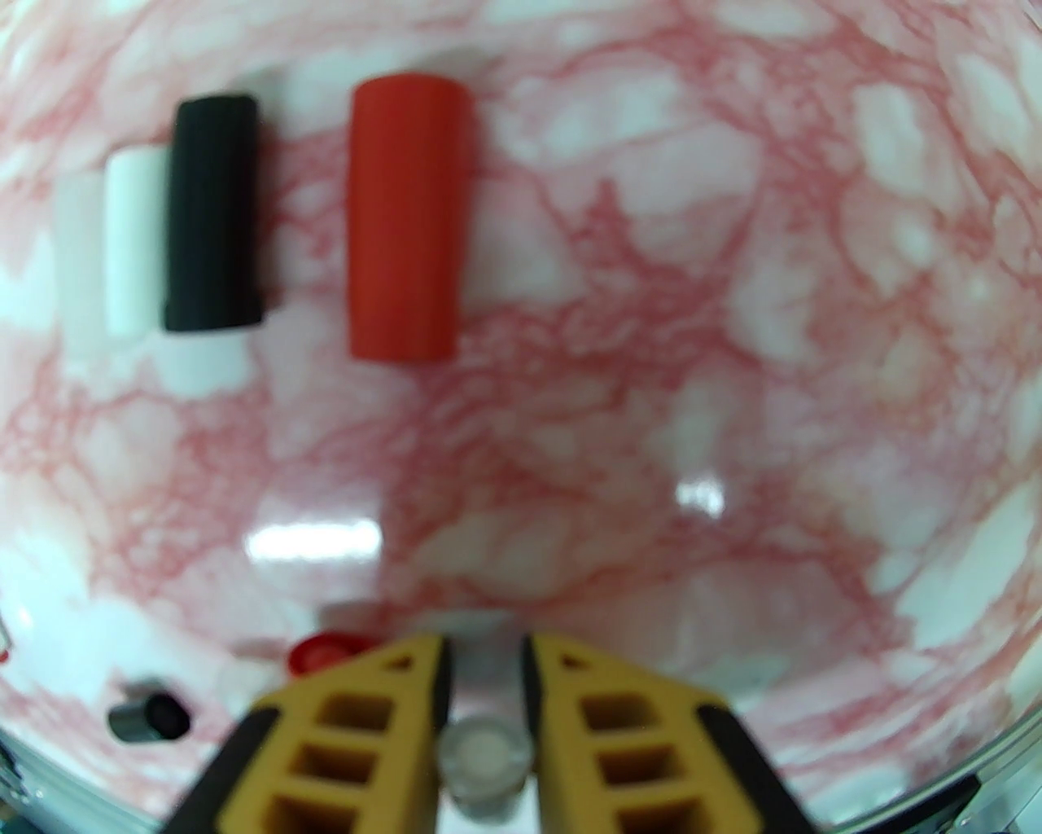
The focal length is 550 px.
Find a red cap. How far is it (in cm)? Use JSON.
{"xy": [410, 140], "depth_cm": 6.3}
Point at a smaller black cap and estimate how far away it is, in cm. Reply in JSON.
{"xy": [157, 717], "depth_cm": 10.1}
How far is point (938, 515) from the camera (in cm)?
7.8
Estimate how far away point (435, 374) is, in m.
0.08
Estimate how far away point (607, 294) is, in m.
0.08
